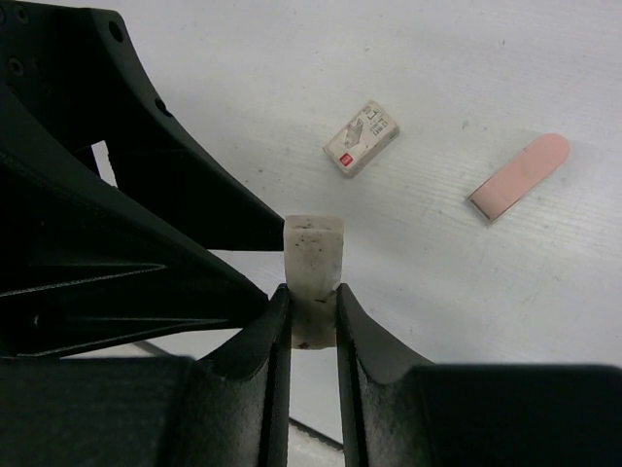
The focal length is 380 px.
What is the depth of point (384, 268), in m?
0.30
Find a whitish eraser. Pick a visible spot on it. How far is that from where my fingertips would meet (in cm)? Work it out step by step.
Where the fingertips would meet: at (315, 285), depth: about 14.9 cm
Whitish eraser: at (313, 255), depth: about 12.9 cm
Forward = object depth - fingertip depth = 12.9 - 14.9 = -2.0 cm
Right of the fingertips: about 0.0 cm
Down from the fingertips: about -1.3 cm
Straight-line distance = sqrt(forward^2 + right^2 + down^2) = sqrt((-2.0)^2 + 0.0^2 + (-1.3)^2) = 2.4 cm
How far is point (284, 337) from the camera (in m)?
0.09
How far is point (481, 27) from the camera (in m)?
0.28
